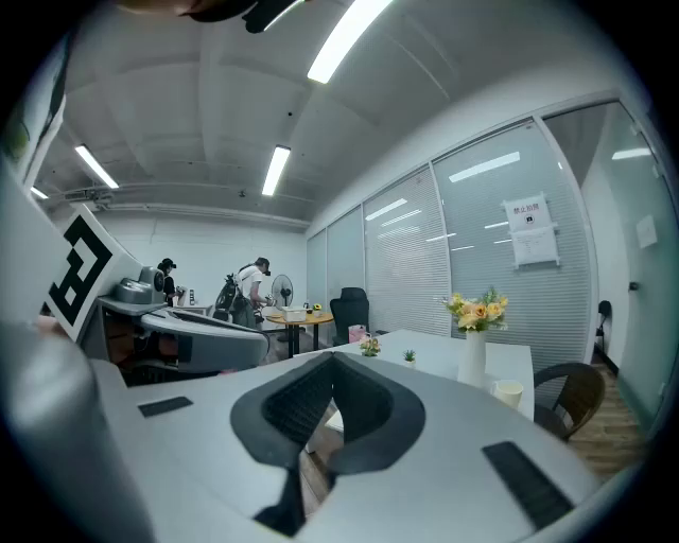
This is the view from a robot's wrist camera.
Tell me which of pixel <204, 229> and pixel <277, 315> sits nearer to the lens.
(A) pixel <204, 229>
(B) pixel <277, 315>
B
Find the depth of pixel <402, 392>.
(A) 0.03 m
(B) 0.13 m
(C) 0.06 m
C
Any idea how far pixel <229, 186> is from pixel <408, 334>?
(A) 4.11 m
(B) 2.76 m
A
For this photo, is pixel <229, 186> or pixel <465, 205> closer to the camera?
(A) pixel <229, 186>
(B) pixel <465, 205>
B
Is it the case that pixel <286, 209> is closer to the camera than pixel <408, 334>?
(A) Yes
(B) No
B
